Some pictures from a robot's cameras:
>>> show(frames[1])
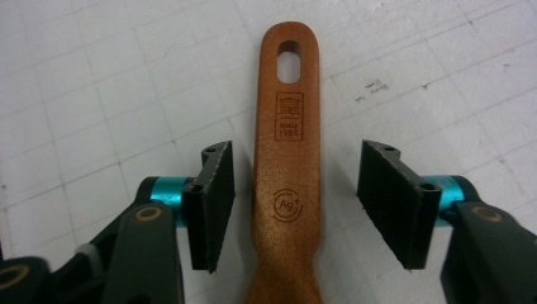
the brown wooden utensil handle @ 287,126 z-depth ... 102 millimeters
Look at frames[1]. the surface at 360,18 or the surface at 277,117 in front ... the surface at 277,117
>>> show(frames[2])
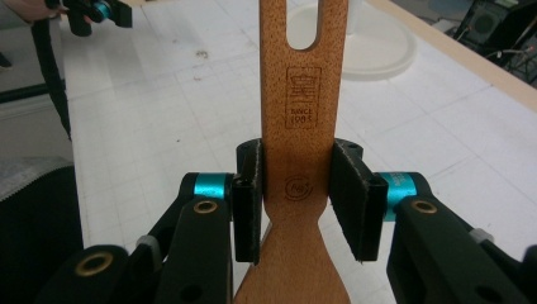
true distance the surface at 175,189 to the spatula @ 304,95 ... 195 millimeters
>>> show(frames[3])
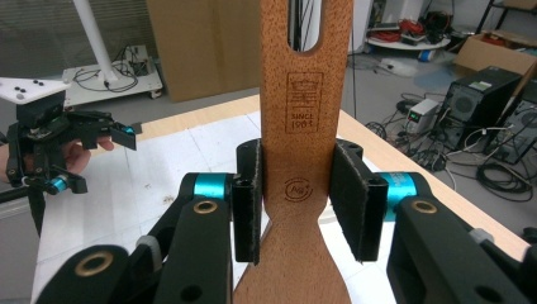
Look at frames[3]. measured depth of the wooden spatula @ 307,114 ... 88 millimeters
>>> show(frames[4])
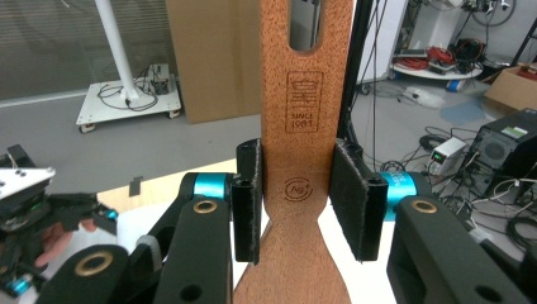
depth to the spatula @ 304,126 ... 90 millimeters
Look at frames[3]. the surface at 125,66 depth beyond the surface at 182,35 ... 397 millimeters
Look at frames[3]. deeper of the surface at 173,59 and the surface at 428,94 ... the surface at 428,94
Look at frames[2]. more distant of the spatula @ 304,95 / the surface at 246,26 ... the surface at 246,26
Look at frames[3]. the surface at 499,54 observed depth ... 1965 millimeters
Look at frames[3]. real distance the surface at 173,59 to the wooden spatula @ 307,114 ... 1873 millimeters
